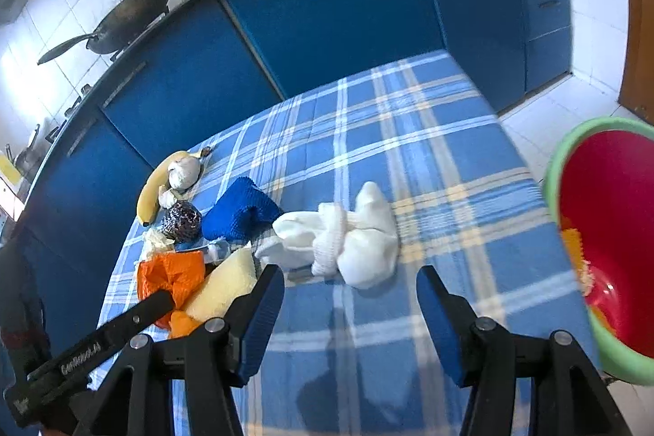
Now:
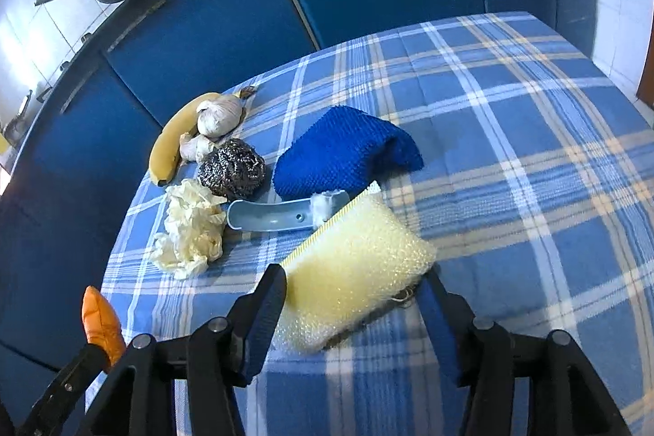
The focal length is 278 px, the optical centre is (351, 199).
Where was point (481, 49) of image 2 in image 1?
[370, 106]
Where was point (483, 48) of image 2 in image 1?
[373, 105]
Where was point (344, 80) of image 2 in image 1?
[263, 146]
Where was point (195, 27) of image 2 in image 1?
[173, 85]
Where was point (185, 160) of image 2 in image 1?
[162, 207]
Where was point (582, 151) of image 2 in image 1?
[413, 203]
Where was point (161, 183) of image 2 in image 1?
[145, 224]
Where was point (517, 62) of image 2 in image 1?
[393, 116]
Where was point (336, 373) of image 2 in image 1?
hidden
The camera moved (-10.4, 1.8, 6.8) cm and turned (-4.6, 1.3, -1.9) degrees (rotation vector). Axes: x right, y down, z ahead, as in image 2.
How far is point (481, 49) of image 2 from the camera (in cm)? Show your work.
Match in image 1: (370, 106)
Lens distortion: too large to triangulate
Depth ~ 21.2 cm
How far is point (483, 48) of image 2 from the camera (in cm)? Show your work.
Match in image 1: (373, 105)
Lens distortion: too large to triangulate
Depth ~ 21.2 cm
